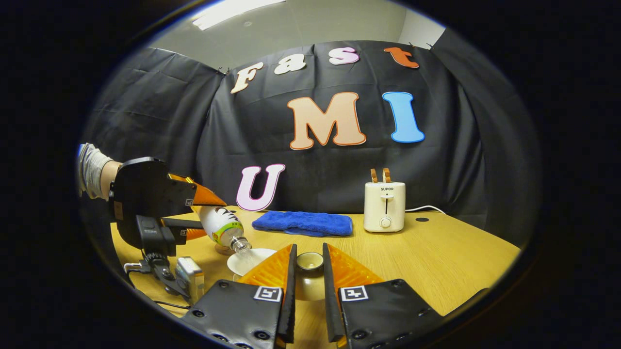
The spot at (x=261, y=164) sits 90.2 centimeters from the camera.
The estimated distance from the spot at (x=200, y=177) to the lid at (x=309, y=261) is 132.9 centimeters.
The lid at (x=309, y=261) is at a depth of 12.2 centimeters.
